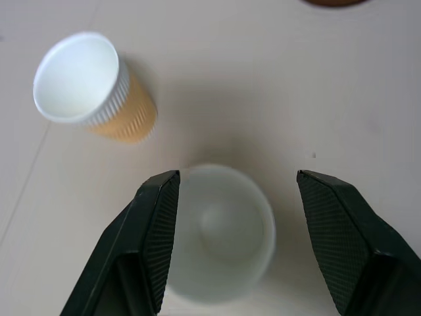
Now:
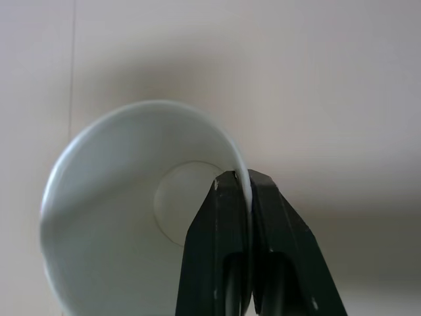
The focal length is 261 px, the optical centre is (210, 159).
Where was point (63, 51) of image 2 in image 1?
[92, 14]
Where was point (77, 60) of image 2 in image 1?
[99, 21]
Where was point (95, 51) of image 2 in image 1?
[111, 18]
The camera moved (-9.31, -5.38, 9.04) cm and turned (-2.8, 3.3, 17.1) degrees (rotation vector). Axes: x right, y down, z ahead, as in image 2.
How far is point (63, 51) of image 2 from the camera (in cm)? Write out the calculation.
Match in image 1: (92, 14)
Lens distortion: small
Corrected for the turn = (92, 14) rotated by (2.8, -3.3, -17.1) degrees = (28, 38)
Shift in x = 28 − 63 = -35 px
Pixels from centre = 28 − 210 = -182 px
Depth = (focal length × move right − pixels from centre × move ahead) ÷ shift = (261 × (-9.31) − (-182) × 9.04) ÷ (-35) = (-2429.91 − (-1645.28)) ÷ (-35) = -784.63 ÷ (-35) = 22.4 cm
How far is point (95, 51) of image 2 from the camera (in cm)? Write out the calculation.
Match in image 1: (111, 18)
Lens distortion: small
Corrected for the turn = (111, 18) rotated by (2.8, -3.3, -17.1) degrees = (49, 37)
Shift in x = 49 − 95 = -46 px
Pixels from centre = 49 − 210 = -161 px
Depth = (focal length × move right − pixels from centre × move ahead) ÷ shift = (261 × (-9.31) − (-161) × 9.04) ÷ (-46) = (-2429.91 − (-1455.44)) ÷ (-46) = -974.47 ÷ (-46) = 21.2 cm
